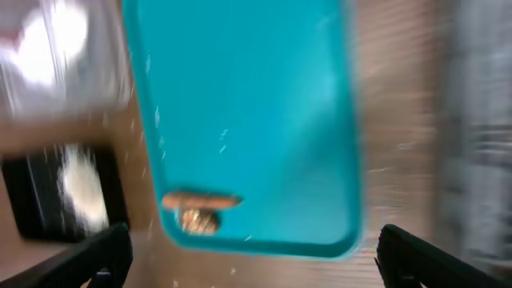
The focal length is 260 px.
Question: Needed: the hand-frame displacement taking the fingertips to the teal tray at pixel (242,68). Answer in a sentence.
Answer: The fingertips need to go 0.016 m to the left, 0.019 m up and 0.276 m forward.

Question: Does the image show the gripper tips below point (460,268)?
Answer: No.

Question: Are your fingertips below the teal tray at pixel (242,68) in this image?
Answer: Yes.

